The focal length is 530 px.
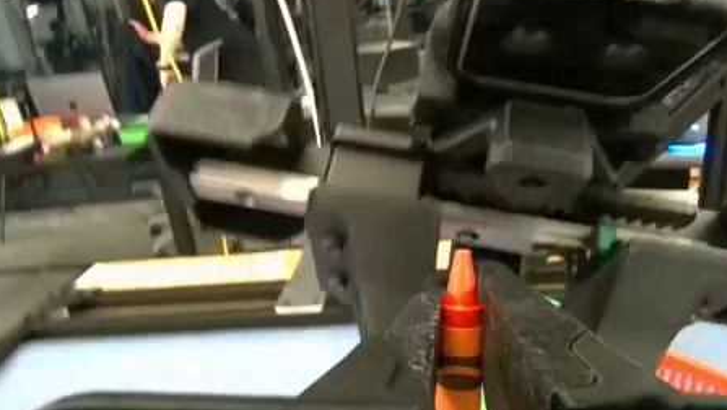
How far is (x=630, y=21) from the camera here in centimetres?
9.3

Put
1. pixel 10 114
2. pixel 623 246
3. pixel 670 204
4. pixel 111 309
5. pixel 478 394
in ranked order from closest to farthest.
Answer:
pixel 478 394
pixel 623 246
pixel 670 204
pixel 111 309
pixel 10 114

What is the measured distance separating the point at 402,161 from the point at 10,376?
578 mm

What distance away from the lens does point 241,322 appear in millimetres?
567

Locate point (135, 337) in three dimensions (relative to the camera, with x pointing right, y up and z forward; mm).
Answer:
(-244, -143, 578)

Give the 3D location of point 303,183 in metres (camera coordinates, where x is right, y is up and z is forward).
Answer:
(-0.016, 0.006, 0.139)

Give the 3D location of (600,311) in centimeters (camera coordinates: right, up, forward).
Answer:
(5.4, -2.4, 11.7)

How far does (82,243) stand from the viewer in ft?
10.064

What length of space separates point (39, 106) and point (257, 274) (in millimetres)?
1978

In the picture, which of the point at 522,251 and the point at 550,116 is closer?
the point at 550,116

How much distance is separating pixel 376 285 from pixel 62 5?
3.847 meters

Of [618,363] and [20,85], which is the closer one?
[618,363]

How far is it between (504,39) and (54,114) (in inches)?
96.88

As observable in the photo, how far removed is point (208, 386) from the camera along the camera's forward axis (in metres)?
0.489

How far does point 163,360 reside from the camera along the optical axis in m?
0.535

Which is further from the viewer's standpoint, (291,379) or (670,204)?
(291,379)

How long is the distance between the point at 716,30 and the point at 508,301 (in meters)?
0.061

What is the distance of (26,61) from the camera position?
11.053 feet

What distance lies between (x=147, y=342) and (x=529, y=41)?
0.559m

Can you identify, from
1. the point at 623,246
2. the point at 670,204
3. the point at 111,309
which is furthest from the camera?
the point at 111,309

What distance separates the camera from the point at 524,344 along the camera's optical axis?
0.070 m

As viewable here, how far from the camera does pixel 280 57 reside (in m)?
0.934

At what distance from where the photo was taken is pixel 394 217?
0.386ft
